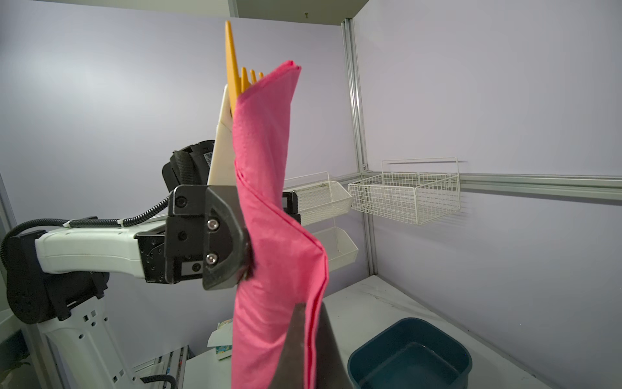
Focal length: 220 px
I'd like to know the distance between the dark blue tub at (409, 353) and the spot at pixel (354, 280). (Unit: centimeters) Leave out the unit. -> 38.4
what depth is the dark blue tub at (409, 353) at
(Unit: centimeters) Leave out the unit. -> 54.4
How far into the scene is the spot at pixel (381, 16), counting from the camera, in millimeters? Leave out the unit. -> 694
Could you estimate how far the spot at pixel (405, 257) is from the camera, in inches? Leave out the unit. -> 30.7
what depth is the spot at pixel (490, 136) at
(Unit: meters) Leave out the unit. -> 0.478
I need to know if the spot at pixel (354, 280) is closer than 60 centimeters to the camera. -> no
